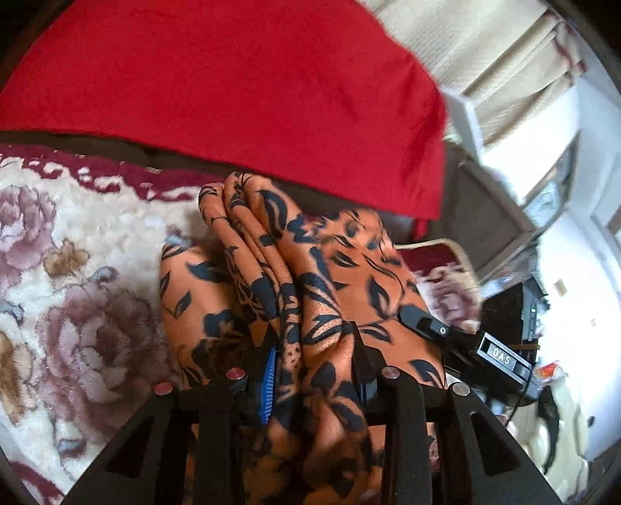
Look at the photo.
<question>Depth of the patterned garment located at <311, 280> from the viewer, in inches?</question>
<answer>Somewhere near 4.3 in.</answer>
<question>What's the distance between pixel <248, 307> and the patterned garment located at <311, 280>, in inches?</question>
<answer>Best guess: 1.4 in.</answer>
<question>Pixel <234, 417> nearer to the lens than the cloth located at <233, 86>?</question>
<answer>Yes.</answer>
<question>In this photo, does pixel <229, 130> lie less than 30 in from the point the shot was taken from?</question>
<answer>Yes.</answer>
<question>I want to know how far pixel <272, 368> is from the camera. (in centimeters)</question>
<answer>It's roughly 8.5 cm from the lens.</answer>
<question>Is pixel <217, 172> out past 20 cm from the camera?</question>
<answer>Yes.</answer>
